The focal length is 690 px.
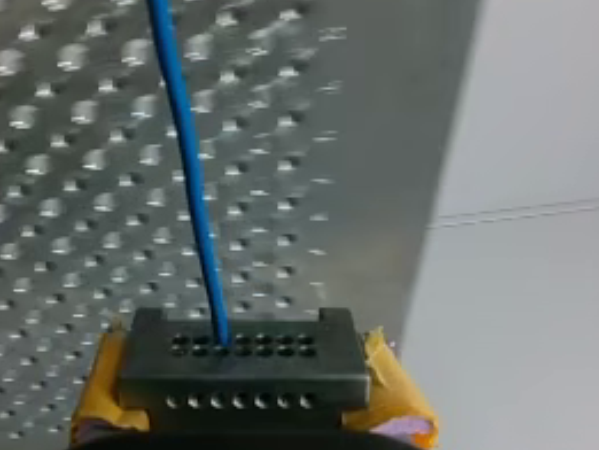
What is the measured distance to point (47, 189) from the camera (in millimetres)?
247

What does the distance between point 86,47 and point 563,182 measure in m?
1.216

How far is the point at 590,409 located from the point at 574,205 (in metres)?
0.459

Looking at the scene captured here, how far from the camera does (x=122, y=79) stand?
225 mm

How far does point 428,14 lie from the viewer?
0.769 ft

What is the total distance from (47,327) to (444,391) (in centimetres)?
79.0

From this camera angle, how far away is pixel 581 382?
3.328 feet

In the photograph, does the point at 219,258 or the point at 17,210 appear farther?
the point at 219,258

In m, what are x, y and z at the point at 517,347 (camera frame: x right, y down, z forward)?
(0.322, 0.184, 1.060)

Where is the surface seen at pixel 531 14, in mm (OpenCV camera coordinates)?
(329, -299, 1048)

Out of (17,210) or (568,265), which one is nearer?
(17,210)

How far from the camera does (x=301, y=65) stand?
0.237 meters

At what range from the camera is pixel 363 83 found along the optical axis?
0.809ft

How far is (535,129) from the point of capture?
1204mm

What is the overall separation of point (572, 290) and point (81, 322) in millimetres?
1013

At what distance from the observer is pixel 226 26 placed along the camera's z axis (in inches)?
8.66

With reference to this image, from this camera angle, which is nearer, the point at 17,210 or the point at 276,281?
the point at 17,210

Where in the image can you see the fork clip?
(242,373)
